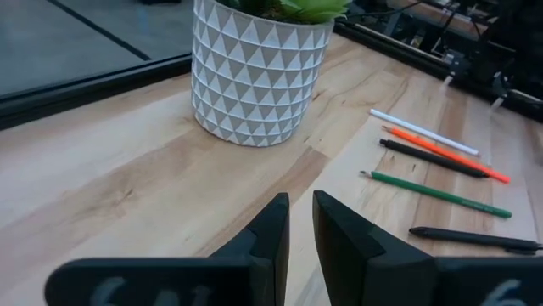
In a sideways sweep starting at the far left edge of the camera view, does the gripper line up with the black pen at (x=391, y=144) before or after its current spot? after
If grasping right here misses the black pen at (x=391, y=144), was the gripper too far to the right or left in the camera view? left
